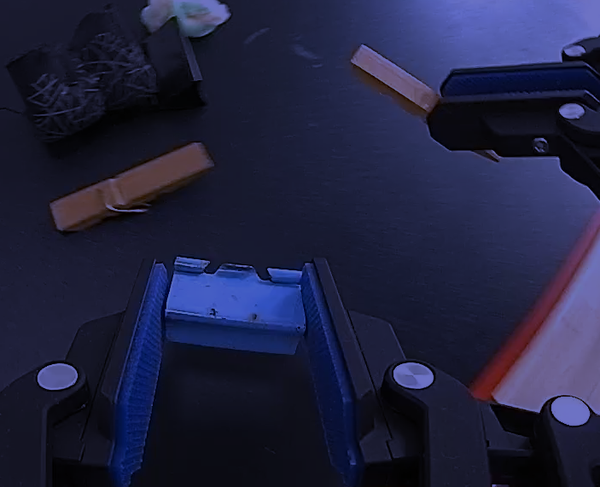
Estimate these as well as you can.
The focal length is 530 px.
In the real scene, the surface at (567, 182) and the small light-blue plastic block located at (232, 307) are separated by 20.4 centimetres, point to point.
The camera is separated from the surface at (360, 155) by 22.2 centimetres.
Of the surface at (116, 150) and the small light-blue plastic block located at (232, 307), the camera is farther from the surface at (116, 150).
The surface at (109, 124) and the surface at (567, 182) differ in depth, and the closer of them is the surface at (109, 124).
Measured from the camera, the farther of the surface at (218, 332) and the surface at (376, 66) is the surface at (376, 66).
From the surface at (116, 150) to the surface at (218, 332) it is 11.1 centimetres.
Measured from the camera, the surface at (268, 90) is 22.6 centimetres away.
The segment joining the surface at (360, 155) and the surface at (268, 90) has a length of 5.0 centimetres.
